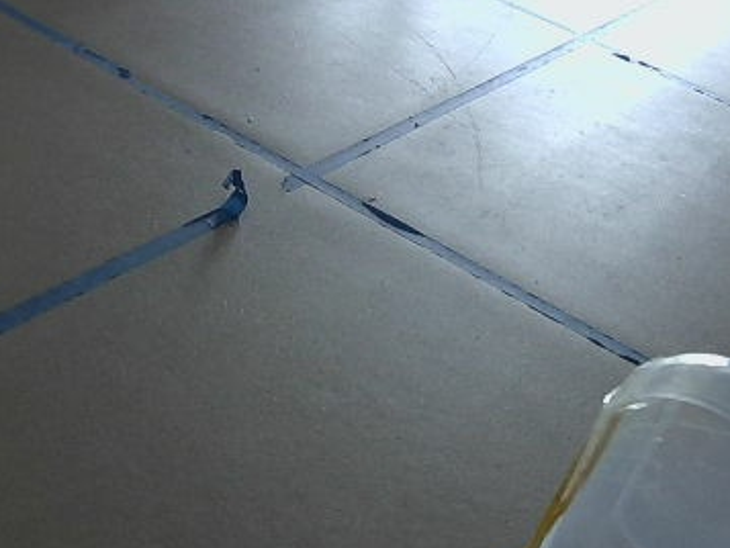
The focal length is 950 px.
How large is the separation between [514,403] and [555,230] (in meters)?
0.160

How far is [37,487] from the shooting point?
31.0 cm

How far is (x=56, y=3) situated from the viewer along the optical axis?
625 millimetres

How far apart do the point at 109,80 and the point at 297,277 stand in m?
0.198

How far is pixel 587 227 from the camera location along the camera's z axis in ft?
1.753

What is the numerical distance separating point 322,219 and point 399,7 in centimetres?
35.0

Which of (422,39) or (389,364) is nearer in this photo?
(389,364)

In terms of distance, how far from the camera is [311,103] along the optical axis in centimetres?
59.0

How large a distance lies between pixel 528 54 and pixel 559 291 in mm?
329

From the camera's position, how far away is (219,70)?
59.8 centimetres

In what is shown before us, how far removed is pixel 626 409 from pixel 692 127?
54.3 cm

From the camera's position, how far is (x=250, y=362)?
38.0 cm

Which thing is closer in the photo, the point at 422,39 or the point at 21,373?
the point at 21,373

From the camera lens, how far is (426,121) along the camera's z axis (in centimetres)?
60.4

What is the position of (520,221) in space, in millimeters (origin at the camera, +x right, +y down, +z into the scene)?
(86, -29, 524)

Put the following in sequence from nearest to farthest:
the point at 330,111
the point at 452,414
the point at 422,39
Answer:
the point at 452,414 → the point at 330,111 → the point at 422,39

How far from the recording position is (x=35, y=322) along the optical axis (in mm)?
374

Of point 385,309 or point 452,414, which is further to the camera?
point 385,309

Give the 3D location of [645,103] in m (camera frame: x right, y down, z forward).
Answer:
(0.215, -0.131, 0.721)

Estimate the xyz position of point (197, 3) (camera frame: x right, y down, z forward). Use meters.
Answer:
(-0.117, -0.190, 0.678)

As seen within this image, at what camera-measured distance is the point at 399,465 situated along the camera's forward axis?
35.1cm

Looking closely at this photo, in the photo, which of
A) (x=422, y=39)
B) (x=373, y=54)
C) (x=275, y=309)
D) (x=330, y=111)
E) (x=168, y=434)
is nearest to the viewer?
(x=168, y=434)

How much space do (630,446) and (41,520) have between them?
0.602 ft
